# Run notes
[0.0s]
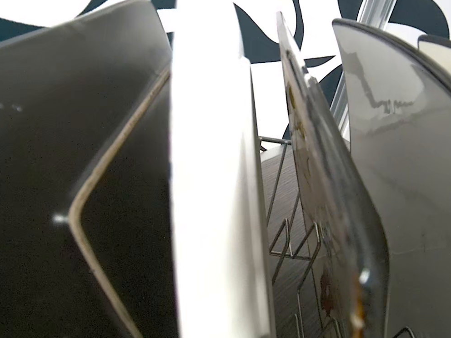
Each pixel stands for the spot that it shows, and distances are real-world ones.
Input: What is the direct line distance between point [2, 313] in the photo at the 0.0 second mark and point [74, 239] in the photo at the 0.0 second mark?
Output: 0.021 meters
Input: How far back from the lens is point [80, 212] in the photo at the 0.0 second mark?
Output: 0.085 meters
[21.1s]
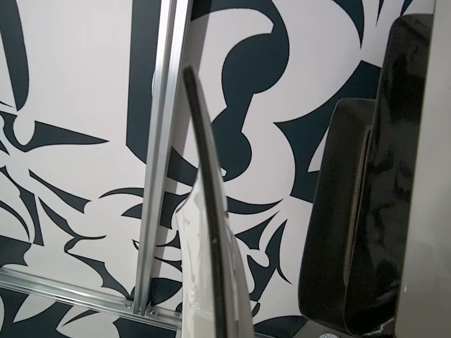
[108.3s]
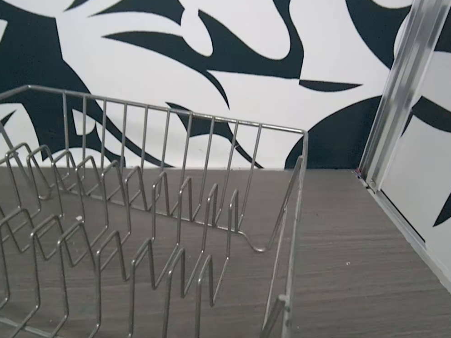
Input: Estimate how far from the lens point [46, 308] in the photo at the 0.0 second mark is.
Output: 0.078 meters
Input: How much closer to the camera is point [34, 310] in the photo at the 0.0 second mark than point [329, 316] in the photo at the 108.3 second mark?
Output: 0.192 meters
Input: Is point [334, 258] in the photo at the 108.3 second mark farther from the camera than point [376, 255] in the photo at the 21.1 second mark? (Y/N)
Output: Y
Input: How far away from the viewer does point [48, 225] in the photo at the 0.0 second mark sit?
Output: 0.079 meters
